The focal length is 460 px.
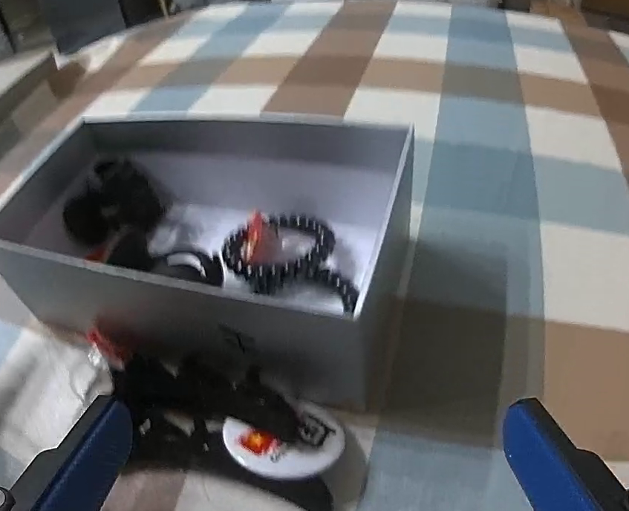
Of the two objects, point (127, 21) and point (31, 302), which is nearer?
point (31, 302)

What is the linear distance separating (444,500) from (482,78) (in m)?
0.31

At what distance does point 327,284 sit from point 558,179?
0.16 metres

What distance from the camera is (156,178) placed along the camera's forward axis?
248 mm

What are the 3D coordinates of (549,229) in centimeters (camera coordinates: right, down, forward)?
(12.3, -1.4, 21.8)

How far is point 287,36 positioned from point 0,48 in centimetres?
267.5

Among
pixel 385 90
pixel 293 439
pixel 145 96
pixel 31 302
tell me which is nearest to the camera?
pixel 293 439

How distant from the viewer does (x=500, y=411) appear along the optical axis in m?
0.16

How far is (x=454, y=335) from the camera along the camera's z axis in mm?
185

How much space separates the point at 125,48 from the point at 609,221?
53.8 cm

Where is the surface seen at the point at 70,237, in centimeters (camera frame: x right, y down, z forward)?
(-13.6, -1.1, 22.9)

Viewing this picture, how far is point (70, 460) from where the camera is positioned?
0.08 metres

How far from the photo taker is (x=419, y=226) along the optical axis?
229 mm

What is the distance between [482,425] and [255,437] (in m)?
0.08

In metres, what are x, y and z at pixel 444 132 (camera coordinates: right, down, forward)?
(0.085, -0.081, 0.284)

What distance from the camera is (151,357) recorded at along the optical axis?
0.601 ft

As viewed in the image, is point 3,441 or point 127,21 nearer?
point 3,441

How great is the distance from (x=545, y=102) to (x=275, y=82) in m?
0.22

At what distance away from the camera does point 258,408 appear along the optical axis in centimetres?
15.0

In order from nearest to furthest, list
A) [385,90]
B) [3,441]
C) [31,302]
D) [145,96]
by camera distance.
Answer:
[3,441] < [31,302] < [385,90] < [145,96]

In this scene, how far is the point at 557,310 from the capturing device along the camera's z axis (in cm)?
18.5

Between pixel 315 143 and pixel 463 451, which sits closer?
pixel 463 451

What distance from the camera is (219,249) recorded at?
0.761 ft
